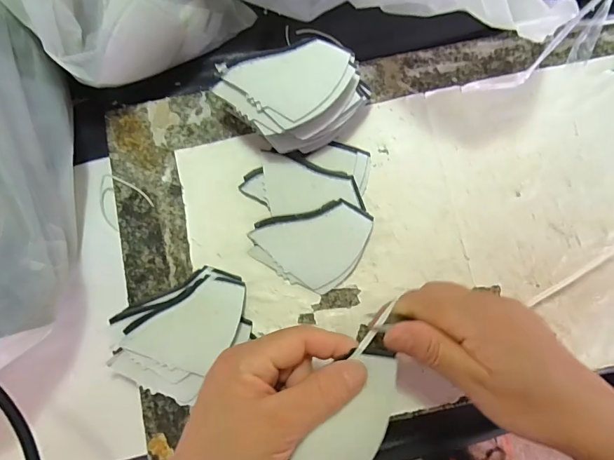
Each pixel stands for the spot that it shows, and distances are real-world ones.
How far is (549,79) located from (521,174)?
94 mm

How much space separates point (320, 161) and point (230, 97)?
0.286 feet

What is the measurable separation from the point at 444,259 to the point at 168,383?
0.777ft

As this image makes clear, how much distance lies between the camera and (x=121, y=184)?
338mm

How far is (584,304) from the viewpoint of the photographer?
0.323 m

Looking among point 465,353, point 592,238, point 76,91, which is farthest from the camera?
point 76,91

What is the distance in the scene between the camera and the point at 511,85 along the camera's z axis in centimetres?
35.6

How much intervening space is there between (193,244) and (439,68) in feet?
0.869

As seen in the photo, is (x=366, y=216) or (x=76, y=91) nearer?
(x=366, y=216)

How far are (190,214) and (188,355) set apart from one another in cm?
11.2

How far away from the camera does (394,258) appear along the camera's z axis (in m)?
0.329

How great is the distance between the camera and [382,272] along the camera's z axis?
0.326 meters

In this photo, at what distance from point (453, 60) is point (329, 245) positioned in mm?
205

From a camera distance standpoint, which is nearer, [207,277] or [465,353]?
[465,353]

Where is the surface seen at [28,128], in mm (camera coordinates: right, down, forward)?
(-211, -77, 304)

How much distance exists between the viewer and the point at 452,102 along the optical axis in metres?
0.352

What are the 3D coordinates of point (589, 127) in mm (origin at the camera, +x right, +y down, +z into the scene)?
(245, -88, 348)

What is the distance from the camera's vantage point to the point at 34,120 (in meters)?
0.311

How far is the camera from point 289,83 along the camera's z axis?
298 mm

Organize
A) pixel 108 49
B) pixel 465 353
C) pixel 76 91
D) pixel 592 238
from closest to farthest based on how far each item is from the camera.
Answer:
pixel 465 353, pixel 108 49, pixel 592 238, pixel 76 91

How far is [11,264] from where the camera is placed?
26.6 centimetres

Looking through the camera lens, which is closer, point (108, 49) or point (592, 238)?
point (108, 49)

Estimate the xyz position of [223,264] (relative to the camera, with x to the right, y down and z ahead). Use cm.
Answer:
(-6.8, 2.8, 32.7)
